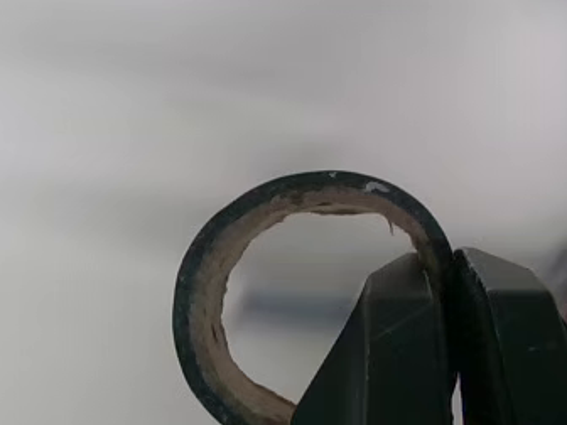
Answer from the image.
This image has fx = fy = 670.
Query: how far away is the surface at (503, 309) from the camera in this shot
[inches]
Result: 2.7 inches
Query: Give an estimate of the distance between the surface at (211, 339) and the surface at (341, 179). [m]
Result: 0.027 meters
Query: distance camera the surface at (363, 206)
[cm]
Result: 8.9 centimeters
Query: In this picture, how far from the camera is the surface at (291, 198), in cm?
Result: 8.8 centimeters
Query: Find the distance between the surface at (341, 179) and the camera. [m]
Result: 0.088 meters
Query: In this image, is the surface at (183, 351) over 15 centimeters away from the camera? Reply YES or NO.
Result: NO
